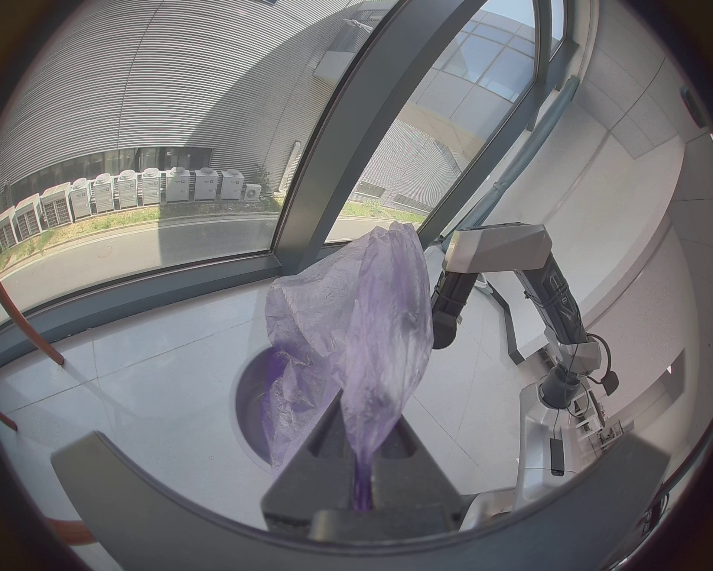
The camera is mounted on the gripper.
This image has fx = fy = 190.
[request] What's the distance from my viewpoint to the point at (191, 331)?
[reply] roughly 40.8 centimeters
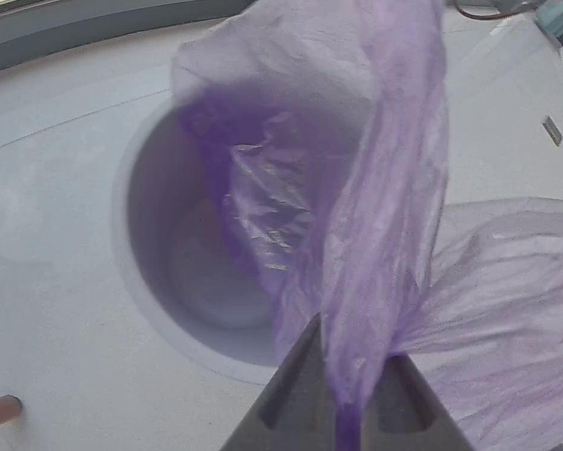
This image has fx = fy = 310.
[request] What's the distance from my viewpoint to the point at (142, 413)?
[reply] roughly 34.9 centimeters
